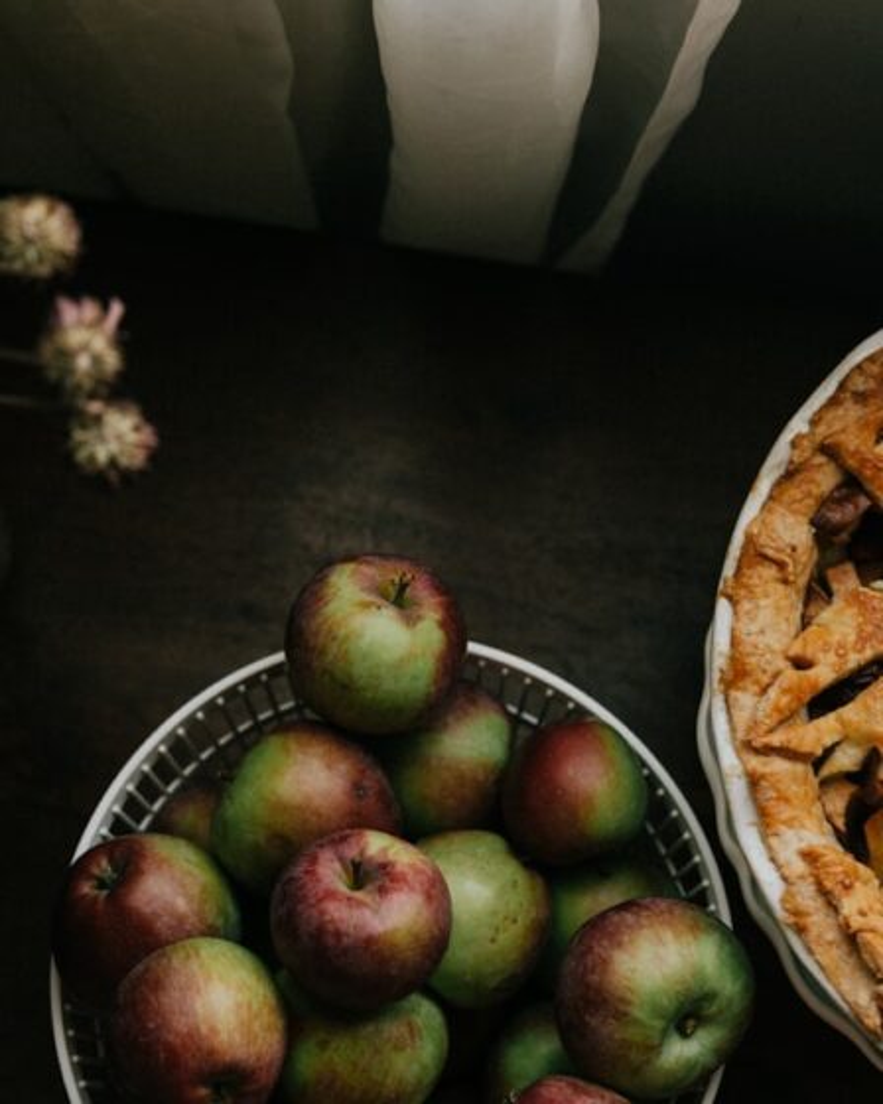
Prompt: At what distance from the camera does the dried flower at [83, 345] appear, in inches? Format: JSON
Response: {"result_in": 34.4}

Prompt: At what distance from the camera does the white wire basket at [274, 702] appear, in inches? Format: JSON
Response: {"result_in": 42.1}

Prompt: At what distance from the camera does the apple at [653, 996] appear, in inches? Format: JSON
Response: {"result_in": 36.4}

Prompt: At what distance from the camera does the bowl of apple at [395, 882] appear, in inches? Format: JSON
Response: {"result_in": 35.5}

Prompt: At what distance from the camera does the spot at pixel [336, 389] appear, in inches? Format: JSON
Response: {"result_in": 45.8}

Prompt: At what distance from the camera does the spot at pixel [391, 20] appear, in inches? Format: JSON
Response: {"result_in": 37.5}

